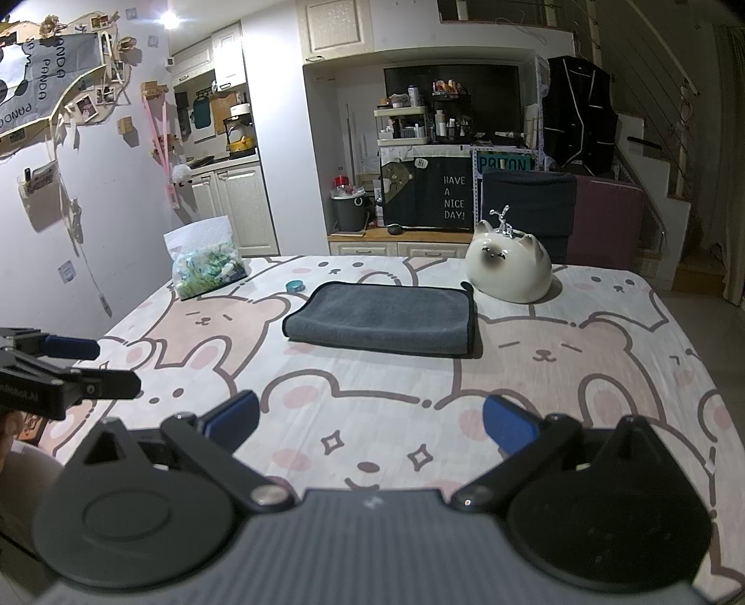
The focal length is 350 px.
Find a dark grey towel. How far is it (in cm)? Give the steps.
Position in the image: (350, 316)
Edge pixels: (285, 318), (475, 319)
Size in pixels = sqrt((475 - 285)^2 + (319 - 318)^2) = 190 px
Actual size: about 30.1 cm
Depth = focal length * actual size / size in pixels = 350 * 30.1 / 190 = 55.4 cm
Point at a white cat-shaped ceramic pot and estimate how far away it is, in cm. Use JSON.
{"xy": [508, 263], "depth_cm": 55.2}
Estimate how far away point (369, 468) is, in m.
0.343
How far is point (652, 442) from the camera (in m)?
0.061
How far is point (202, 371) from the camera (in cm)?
50.3
